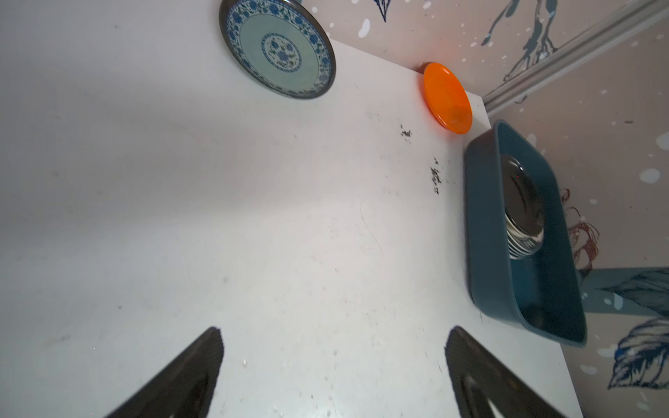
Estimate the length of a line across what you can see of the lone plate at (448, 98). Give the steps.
True size ≈ 15.3 cm
Edges: (427, 62), (463, 134)
Apparent size = √((463 − 427)² + (134 − 62)²) = 80 px
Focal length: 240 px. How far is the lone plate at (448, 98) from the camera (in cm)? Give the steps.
Distance from the camera = focal length × true size ÷ apparent size = 240 × 15.3 ÷ 80 = 45.9 cm
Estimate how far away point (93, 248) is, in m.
0.176
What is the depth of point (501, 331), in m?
0.405
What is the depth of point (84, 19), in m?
0.208
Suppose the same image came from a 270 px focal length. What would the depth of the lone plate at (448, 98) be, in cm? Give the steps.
Distance from the camera = focal length × true size ÷ apparent size = 270 × 15.3 ÷ 80 = 51.6 cm
